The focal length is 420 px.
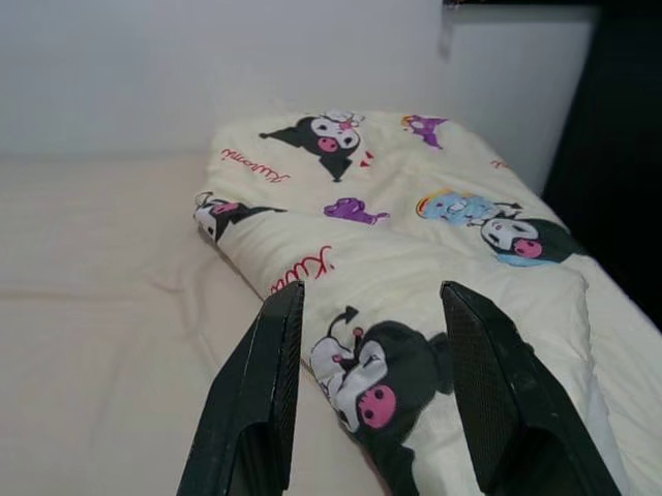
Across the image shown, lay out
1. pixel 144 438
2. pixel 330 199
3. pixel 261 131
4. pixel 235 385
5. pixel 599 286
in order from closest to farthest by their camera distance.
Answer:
1. pixel 235 385
2. pixel 144 438
3. pixel 599 286
4. pixel 330 199
5. pixel 261 131

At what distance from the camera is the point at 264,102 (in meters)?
0.98

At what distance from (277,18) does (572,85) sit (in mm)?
758

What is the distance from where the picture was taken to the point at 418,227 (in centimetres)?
69.4

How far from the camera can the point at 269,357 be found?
0.08 meters

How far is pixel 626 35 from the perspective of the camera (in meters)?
0.91

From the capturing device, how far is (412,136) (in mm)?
947

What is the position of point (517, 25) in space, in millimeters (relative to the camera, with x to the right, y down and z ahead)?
(428, -505, 970)

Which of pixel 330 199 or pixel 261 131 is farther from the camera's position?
pixel 261 131

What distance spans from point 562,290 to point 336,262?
0.25 metres

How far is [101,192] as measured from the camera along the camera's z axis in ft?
2.82

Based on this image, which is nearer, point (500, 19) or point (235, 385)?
point (235, 385)

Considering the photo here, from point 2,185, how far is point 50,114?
0.616ft

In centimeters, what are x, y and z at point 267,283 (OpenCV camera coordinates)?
(-8.7, 5.4, 56.2)

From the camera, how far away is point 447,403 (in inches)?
14.05

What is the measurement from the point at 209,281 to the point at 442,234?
0.37 m

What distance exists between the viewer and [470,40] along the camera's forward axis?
977 mm

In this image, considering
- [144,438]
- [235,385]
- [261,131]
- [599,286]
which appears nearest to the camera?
[235,385]

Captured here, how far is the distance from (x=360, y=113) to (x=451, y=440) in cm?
80.0

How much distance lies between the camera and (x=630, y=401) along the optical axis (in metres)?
0.43

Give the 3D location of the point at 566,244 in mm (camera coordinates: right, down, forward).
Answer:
(365, 2, 656)

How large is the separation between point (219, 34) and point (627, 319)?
896mm
